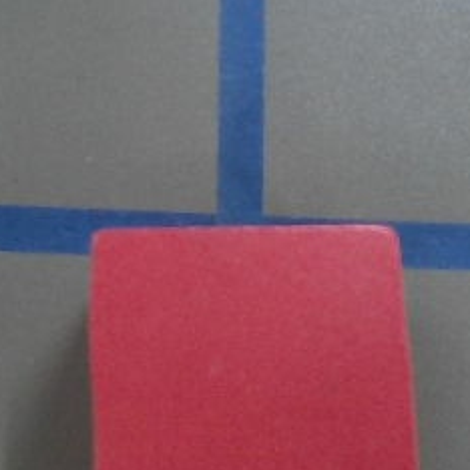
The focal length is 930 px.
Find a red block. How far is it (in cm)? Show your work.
Position in the image: (252, 344)
Edges: (93, 393), (411, 385)
Span in pixels = sqrt((411 - 93)^2 + (393 - 385)^2) = 318 px
Actual span: about 5.0 cm
Distance = focal length * actual span / span in pixels = 930 * 5.0 / 318 = 14.6 cm
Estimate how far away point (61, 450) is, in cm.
19.3
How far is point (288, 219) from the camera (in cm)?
20.0
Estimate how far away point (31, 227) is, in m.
0.200
